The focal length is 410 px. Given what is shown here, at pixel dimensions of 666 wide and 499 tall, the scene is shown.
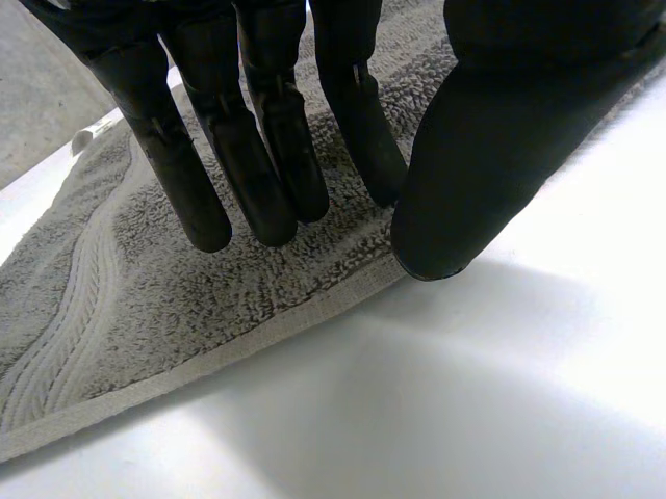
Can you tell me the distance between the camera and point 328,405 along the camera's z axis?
131 millimetres

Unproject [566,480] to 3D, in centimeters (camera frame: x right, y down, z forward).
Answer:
(5.7, 5.6, 9.9)

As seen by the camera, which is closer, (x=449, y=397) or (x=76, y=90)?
(x=449, y=397)

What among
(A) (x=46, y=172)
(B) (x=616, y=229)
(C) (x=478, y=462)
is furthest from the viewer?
(A) (x=46, y=172)

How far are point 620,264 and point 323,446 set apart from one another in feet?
0.357

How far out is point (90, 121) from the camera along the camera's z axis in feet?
1.721

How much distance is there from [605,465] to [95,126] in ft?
1.950

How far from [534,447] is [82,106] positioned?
1.979 feet

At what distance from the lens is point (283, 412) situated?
13.5 cm

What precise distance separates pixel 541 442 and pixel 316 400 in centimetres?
6.6

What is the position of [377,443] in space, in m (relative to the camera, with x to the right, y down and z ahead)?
(0.013, 0.055, 0.118)

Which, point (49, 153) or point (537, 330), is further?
point (49, 153)

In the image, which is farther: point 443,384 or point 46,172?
point 46,172

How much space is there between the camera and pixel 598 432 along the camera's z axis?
0.102 metres

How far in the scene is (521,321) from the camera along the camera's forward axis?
12.7 centimetres

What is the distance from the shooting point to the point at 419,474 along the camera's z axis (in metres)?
0.108

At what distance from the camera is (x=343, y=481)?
0.371 feet

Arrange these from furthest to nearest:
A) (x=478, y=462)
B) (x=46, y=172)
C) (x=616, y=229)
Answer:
(x=46, y=172) → (x=616, y=229) → (x=478, y=462)

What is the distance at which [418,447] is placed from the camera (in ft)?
0.366

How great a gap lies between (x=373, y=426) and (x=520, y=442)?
0.041 m

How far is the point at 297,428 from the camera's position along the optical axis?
0.426 feet

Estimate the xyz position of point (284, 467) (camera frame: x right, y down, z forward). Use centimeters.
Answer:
(-1.5, 6.5, 12.2)

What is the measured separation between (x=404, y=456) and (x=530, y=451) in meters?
0.032
